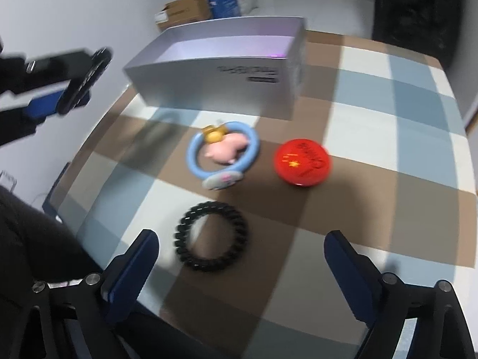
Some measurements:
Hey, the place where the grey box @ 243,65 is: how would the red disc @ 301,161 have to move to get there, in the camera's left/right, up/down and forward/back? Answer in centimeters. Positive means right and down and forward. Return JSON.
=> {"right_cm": -4.1, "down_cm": -7.3, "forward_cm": -0.3}
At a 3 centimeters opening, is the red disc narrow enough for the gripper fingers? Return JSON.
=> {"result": false}
